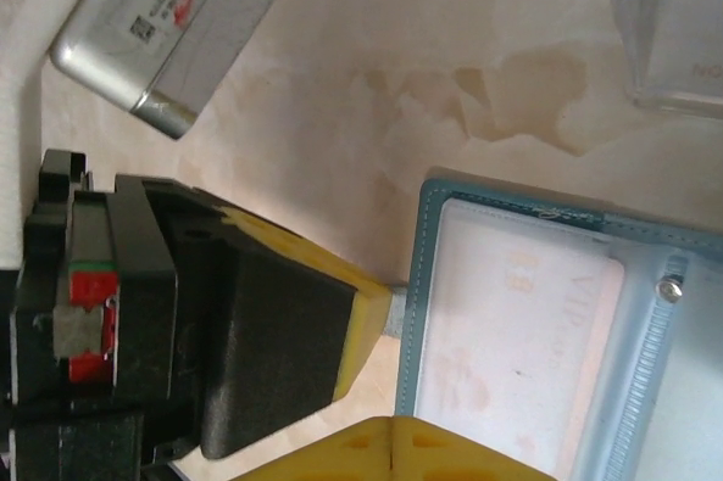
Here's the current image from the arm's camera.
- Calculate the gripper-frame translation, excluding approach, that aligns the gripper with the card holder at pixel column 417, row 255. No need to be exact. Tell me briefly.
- Shift it 9 mm right and 2 mm up.
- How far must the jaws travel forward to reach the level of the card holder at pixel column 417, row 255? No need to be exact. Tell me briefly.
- Something like 82 mm.
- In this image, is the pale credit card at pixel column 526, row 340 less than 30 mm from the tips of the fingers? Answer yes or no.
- No
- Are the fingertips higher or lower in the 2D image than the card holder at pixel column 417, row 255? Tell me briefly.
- In the 2D image, the fingertips appear lower than the card holder at pixel column 417, row 255.
